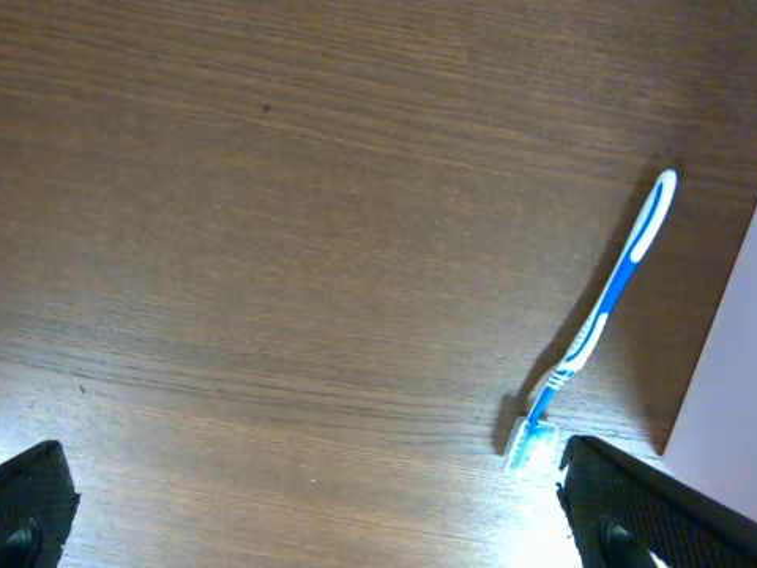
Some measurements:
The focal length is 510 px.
> Estimate the distance from the fingertips to the square white-walled cardboard container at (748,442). I need it in metres.
0.251
> How far forward must the end effector still travel before its fingertips draw level with the toothbrush? I need it in metres.
0.159
> Should you shift left or right to be lined up with the toothbrush?
right
